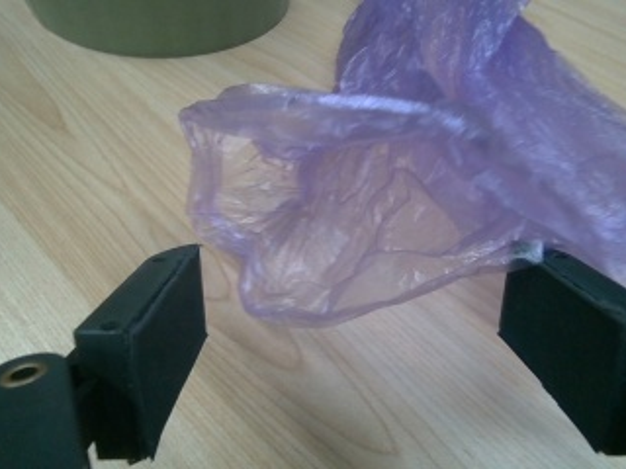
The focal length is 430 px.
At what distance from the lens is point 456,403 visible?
0.458ft

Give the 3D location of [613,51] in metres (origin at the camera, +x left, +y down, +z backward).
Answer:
(-0.209, -0.127, -0.293)

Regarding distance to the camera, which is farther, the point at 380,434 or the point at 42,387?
the point at 380,434

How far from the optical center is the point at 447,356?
0.15 m

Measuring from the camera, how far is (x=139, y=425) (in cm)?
6.5

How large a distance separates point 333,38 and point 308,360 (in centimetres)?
20.7

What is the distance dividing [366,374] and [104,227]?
0.374 ft

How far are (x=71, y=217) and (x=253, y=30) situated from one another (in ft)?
0.51

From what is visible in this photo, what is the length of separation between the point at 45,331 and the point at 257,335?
0.07m

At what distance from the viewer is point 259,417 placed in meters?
0.13

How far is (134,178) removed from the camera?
0.18 meters

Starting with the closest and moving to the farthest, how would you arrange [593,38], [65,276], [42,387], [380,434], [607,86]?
1. [42,387]
2. [380,434]
3. [65,276]
4. [607,86]
5. [593,38]

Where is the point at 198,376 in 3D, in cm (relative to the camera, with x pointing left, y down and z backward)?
(3.7, 4.6, -13.7)

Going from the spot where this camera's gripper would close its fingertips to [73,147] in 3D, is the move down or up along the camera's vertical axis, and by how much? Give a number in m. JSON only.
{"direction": "up", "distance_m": 0.046}

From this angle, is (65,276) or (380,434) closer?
(380,434)

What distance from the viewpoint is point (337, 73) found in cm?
23.4

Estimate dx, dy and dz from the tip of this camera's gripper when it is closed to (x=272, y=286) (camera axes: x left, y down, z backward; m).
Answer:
(0.022, 0.011, -0.030)

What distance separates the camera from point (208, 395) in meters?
0.13

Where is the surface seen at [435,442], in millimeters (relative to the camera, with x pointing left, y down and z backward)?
(-38, 65, -132)

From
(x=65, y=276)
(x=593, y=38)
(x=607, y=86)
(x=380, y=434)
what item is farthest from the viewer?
(x=593, y=38)

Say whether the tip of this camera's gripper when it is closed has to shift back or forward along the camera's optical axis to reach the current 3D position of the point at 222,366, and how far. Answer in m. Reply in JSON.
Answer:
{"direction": "forward", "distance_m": 0.027}

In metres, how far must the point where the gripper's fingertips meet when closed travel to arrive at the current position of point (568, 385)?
0.06

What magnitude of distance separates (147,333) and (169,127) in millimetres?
157

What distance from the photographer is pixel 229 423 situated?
0.13 m

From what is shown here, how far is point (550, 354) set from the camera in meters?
0.08

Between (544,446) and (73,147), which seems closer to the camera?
(544,446)

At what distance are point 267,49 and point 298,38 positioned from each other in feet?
0.08
